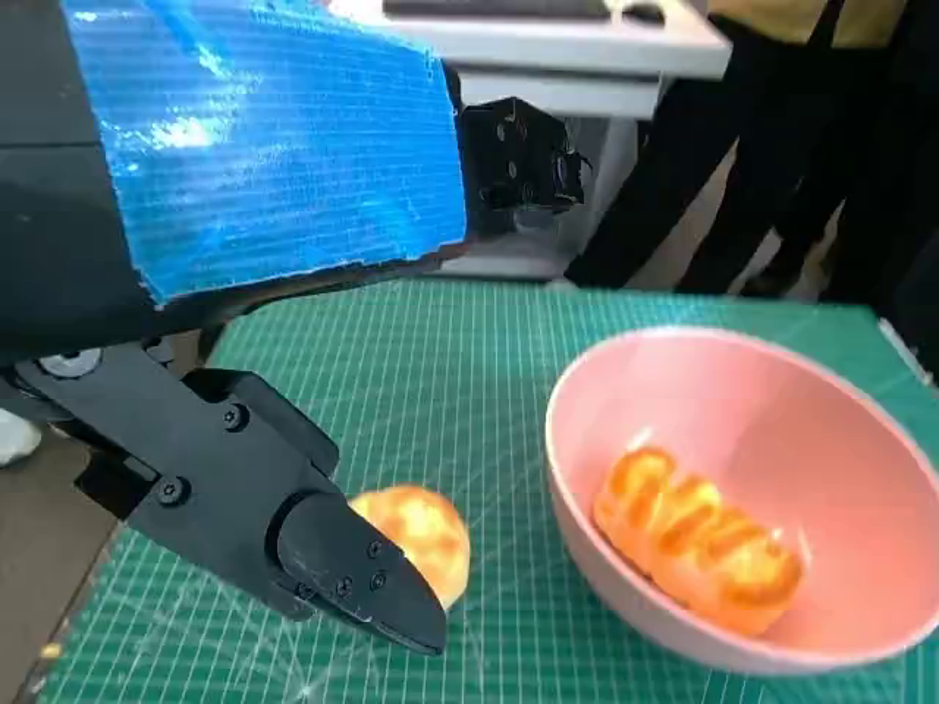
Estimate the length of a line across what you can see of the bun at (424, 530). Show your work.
Real size ≈ 6.5 cm
Edge pixels: (385, 488), (467, 576)
Size in the image = √((467 − 385)² + (576 − 488)²) = 120 px
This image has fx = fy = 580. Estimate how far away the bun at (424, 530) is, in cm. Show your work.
Distance from the camera = focal length × real size / size in the image = 580 × 6.5 / 120 = 31.4 cm
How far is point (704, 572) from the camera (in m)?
0.285
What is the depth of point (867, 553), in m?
0.292
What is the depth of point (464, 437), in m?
0.410
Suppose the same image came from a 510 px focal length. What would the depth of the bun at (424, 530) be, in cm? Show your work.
Distance from the camera = focal length × real size / size in the image = 510 × 6.5 / 120 = 27.6 cm
